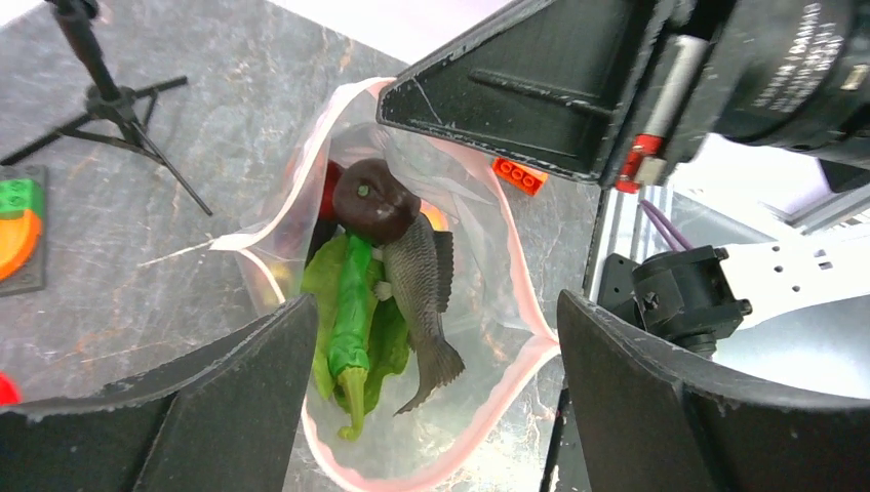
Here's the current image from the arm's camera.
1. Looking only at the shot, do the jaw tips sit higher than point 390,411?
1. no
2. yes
2.
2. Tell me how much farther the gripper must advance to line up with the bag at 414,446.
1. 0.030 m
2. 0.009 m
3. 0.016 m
1.
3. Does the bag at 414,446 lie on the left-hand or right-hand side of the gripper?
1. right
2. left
2.
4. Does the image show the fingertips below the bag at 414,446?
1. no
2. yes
1.
